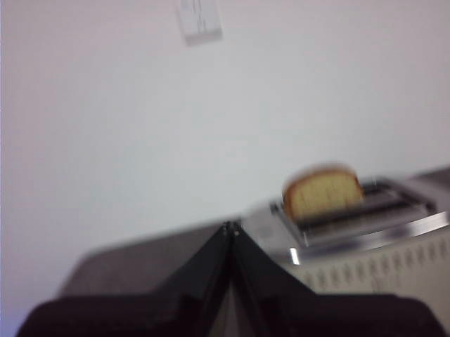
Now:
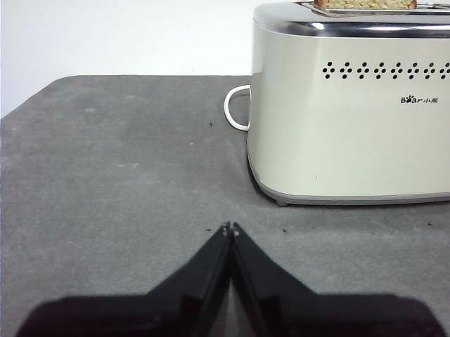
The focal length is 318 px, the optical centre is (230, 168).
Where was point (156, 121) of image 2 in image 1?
hidden
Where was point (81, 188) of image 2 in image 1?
out of view
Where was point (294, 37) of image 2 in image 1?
hidden
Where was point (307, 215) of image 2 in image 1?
out of view
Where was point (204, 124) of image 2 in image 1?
hidden
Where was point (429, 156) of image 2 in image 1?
hidden
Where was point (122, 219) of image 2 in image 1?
out of view
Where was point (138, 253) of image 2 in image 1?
out of view
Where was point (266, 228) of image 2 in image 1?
out of view
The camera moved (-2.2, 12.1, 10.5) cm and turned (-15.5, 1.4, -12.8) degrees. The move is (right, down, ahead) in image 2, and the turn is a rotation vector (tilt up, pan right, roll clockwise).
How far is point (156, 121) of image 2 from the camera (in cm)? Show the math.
Same point in image 1: hidden, so can't triangulate
Depth: about 52.7 cm
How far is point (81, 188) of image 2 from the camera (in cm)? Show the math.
Same point in image 1: out of view, so can't triangulate
Depth: about 36.9 cm
